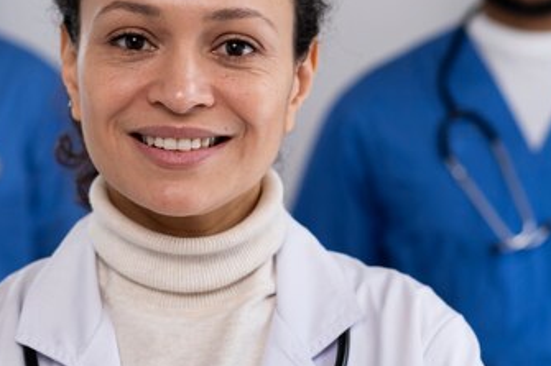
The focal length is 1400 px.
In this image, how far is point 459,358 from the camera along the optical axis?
1.14 meters

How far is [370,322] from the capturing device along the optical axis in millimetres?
1177

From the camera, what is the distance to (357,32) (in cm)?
255

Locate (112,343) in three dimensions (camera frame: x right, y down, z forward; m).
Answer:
(-0.13, 0.13, 1.16)

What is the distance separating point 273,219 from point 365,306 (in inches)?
4.2

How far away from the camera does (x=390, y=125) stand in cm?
215

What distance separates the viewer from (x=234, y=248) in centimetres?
118

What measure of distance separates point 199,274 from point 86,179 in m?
0.20

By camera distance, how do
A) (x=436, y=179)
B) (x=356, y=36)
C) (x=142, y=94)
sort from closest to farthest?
1. (x=142, y=94)
2. (x=436, y=179)
3. (x=356, y=36)

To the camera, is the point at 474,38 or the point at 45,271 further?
the point at 474,38

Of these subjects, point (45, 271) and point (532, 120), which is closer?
point (45, 271)

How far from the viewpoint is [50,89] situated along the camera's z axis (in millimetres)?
2305

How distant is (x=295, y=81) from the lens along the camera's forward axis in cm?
122

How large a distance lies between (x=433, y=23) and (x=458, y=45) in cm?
35

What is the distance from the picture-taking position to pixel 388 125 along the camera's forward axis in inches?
84.6

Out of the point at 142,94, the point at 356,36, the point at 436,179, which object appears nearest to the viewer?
the point at 142,94

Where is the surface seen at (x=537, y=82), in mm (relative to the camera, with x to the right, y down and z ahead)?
(402, -155, 2182)

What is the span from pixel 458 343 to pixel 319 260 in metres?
0.15

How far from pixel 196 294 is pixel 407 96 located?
1049 millimetres

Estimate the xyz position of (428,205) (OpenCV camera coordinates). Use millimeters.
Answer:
(225, 34, 2089)

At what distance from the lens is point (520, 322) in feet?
6.63

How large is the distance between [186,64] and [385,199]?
3.57ft

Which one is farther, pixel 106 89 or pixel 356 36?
pixel 356 36
